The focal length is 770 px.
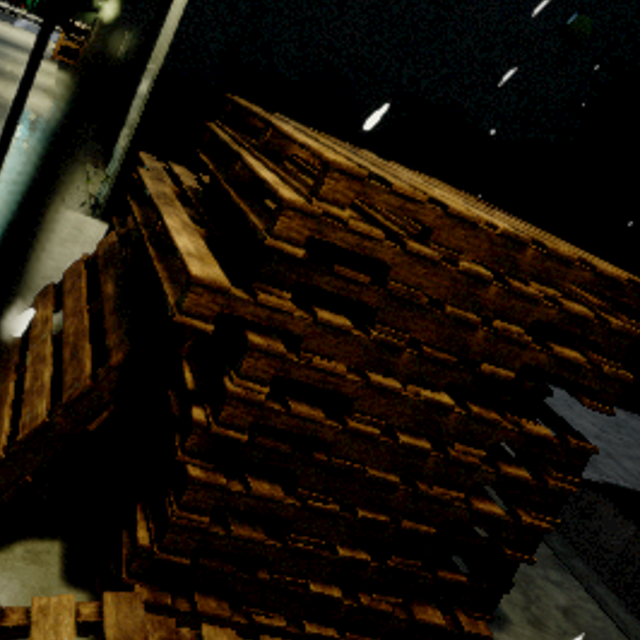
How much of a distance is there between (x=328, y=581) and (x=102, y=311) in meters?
1.99

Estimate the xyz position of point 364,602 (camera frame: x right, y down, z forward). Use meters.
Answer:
(0.20, 1.36, 4.11)

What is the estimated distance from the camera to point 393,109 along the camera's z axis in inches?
472

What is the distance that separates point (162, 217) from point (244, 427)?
1.13 metres

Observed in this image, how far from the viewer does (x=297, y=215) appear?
3175mm

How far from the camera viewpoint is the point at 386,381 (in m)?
3.64

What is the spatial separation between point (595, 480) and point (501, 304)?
308 inches

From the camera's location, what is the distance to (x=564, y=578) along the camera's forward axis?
7.27 metres

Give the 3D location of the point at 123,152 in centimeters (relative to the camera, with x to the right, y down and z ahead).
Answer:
(-286, -245, 1077)

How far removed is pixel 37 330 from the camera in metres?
4.90

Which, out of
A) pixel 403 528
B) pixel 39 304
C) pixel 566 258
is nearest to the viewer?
pixel 566 258

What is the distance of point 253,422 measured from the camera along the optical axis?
3.51m

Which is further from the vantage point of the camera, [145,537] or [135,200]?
[135,200]

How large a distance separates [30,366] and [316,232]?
2218mm

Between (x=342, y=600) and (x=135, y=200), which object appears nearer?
(x=342, y=600)

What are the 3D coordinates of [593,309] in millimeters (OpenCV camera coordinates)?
(1334, -83, 4014)

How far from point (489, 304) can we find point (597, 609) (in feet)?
14.4

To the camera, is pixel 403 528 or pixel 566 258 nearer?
pixel 566 258

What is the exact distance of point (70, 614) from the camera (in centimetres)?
334

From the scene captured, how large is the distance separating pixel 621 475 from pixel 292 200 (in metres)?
9.66

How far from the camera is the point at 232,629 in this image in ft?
12.9

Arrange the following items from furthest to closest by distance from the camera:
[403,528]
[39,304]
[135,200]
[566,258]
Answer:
[39,304] > [135,200] > [403,528] > [566,258]

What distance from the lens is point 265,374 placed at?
343cm
